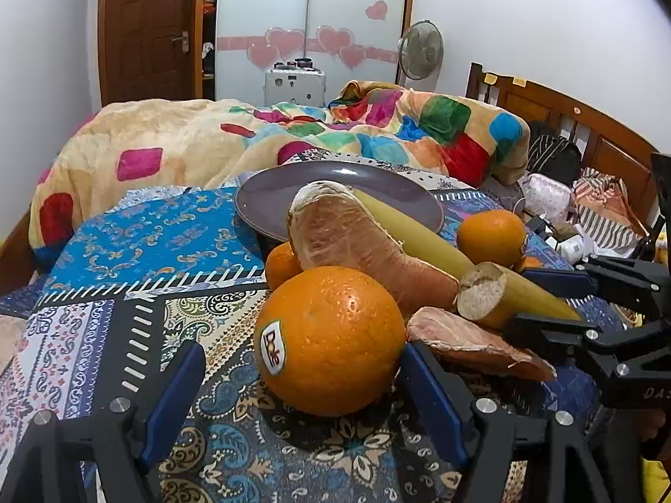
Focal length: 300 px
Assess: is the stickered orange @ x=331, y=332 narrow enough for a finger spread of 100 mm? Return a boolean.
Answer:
True
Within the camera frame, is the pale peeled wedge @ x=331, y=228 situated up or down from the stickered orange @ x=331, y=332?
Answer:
Up
